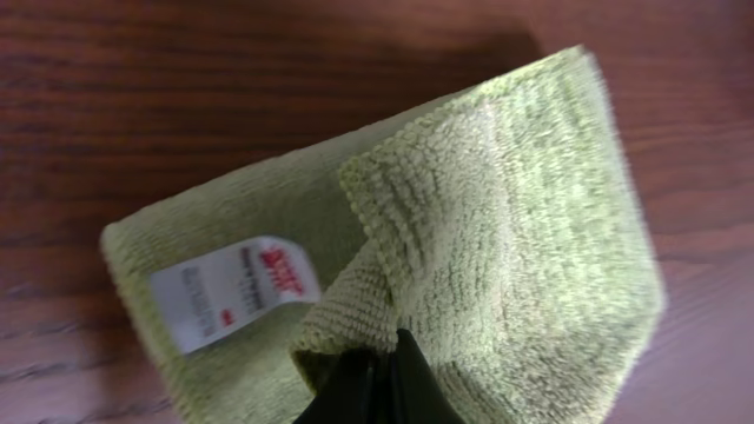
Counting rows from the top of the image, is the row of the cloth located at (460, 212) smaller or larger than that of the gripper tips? Smaller.
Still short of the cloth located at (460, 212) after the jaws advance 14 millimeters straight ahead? Yes.
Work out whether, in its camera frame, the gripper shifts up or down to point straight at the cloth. Up.
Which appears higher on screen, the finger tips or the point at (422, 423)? The finger tips.
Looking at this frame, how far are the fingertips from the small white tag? 39 millimeters.
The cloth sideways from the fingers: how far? 24 millimeters right.
